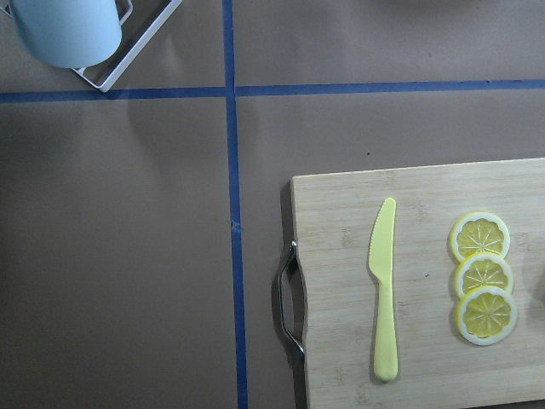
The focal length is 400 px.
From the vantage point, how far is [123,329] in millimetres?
374

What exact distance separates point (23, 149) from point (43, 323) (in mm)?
165

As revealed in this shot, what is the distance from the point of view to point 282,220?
38.9cm

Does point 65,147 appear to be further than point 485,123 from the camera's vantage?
No

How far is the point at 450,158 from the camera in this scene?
1.317ft

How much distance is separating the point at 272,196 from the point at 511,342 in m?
0.276

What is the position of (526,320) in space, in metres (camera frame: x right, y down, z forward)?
(0.250, 0.112, 0.389)

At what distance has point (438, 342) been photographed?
38.2cm

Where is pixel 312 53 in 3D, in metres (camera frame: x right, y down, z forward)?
(0.040, -0.154, 0.398)

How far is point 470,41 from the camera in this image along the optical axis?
408 mm

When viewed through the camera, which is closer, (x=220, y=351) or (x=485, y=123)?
(x=220, y=351)

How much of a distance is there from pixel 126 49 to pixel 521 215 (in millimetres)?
418

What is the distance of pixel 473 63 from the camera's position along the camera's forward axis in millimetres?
408

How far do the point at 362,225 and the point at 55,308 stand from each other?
0.300m

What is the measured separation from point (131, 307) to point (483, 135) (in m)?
0.389

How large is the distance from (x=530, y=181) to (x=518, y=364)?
0.180 m

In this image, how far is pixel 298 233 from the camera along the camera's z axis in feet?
1.245

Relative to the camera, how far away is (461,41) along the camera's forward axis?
1.338 ft

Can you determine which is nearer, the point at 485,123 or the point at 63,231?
the point at 63,231

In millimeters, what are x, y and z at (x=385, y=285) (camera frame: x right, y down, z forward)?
(108, 76, 379)

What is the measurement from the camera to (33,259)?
371 millimetres
